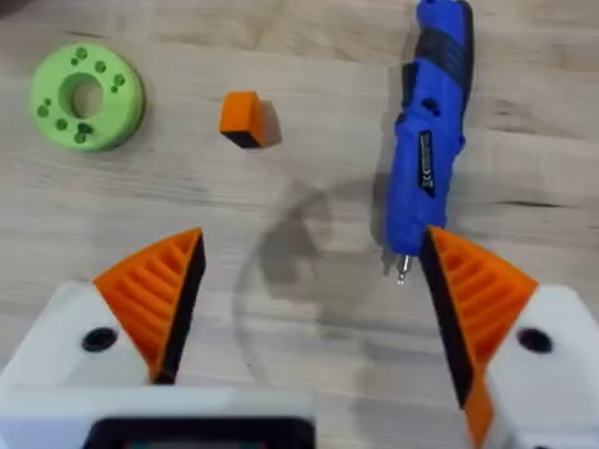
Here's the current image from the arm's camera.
the point at (31, 51) camera depth: 399 mm
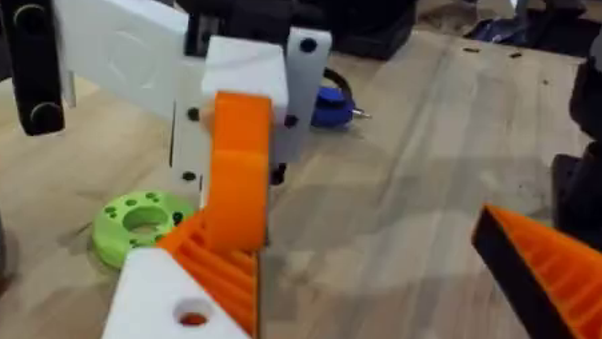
the point at (381, 336) camera depth: 352 mm
